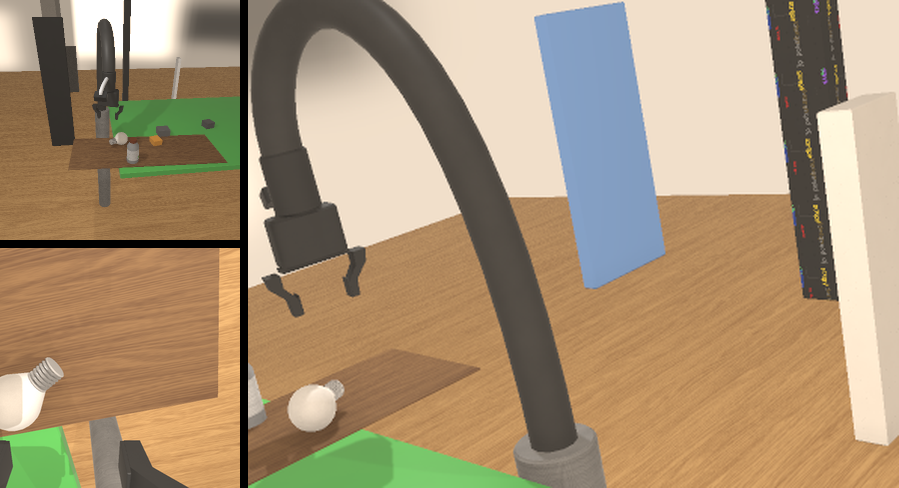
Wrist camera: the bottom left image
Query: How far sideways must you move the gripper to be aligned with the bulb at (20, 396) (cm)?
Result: 4.8 centimeters to the left.
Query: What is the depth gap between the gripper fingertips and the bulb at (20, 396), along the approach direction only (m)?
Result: 0.095 meters.
